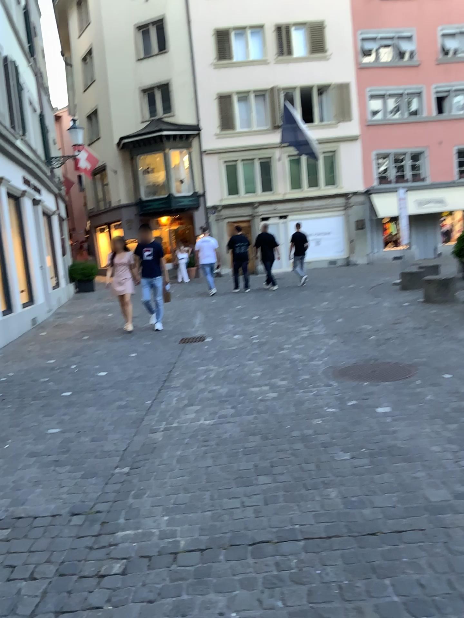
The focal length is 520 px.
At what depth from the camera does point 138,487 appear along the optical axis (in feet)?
9.20

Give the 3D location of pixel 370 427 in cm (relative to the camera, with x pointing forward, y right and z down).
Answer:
(329, 88, 80)

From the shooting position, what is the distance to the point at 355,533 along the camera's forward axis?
7.02 feet

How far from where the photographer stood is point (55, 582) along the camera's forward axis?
6.81ft

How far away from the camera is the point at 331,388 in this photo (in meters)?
4.22

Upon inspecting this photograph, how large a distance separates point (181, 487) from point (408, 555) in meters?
1.21

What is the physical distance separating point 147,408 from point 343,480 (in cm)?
203

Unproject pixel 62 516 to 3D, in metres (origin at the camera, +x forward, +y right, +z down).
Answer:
(2.57, -0.84, 1.07)

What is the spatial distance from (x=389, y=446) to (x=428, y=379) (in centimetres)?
145

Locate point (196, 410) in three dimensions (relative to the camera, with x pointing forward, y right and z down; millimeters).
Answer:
(4043, -275, 847)

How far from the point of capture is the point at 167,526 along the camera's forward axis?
238 cm

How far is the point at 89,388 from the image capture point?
488 cm

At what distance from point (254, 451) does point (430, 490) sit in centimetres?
104

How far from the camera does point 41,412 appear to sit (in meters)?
4.27

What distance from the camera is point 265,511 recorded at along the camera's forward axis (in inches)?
94.1

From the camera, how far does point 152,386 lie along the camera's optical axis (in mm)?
4836

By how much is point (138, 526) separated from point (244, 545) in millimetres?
556
